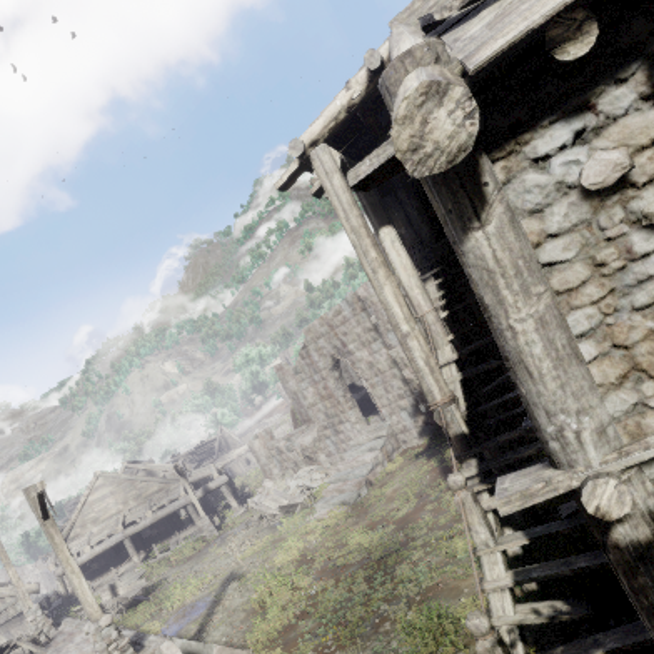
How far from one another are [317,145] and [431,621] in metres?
8.78

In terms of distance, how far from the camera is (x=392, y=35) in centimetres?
875

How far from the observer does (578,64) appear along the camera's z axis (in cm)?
385

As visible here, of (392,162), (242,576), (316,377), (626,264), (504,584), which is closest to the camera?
(626,264)

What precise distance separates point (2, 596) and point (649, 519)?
31.0 metres

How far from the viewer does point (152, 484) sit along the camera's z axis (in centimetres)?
3356

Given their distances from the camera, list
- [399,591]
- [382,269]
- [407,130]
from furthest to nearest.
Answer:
[399,591] > [382,269] > [407,130]

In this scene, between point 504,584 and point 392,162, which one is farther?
point 504,584

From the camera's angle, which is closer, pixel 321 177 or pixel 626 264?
pixel 626 264

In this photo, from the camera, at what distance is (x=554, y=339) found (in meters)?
4.06

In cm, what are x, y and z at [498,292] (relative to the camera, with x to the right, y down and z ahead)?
(127, -24, 417)

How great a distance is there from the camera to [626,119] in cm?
398

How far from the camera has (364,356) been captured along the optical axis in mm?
24765

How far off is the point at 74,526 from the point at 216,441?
1188 inches

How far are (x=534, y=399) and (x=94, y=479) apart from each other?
34.5 m

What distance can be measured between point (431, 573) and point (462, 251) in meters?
10.4

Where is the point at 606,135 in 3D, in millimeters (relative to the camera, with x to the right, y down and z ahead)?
(1925, -1306, 4026)

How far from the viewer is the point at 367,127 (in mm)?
11261

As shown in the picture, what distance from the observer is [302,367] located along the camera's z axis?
27.8m

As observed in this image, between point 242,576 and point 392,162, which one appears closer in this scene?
point 392,162

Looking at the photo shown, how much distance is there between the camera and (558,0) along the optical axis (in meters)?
3.60

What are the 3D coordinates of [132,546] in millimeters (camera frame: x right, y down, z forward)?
(-11760, 13269, 30324)

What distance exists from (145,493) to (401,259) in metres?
28.2
